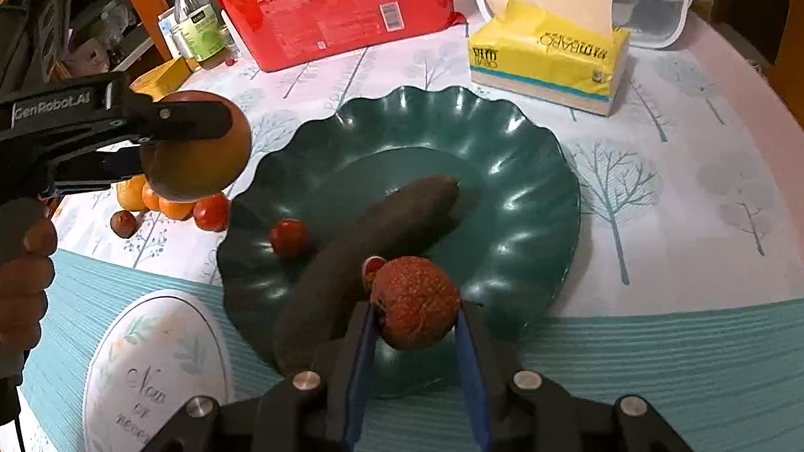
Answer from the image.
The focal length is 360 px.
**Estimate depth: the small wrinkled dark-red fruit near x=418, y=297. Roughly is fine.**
109 mm.

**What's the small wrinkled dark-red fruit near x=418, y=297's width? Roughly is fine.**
25 mm.

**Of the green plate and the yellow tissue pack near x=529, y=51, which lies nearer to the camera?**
The green plate.

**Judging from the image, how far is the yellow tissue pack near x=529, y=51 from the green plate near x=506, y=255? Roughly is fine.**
177 mm.

